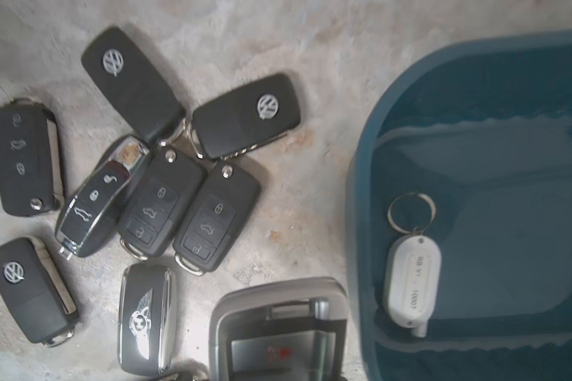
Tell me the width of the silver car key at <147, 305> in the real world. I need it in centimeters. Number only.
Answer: 3.6
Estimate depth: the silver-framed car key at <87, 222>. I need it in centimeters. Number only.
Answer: 17.2
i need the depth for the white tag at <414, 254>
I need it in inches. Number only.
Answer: 6.6
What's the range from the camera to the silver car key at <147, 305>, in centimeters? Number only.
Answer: 17.5
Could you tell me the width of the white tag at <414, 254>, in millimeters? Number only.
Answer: 32
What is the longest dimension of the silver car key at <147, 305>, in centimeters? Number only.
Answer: 6.8
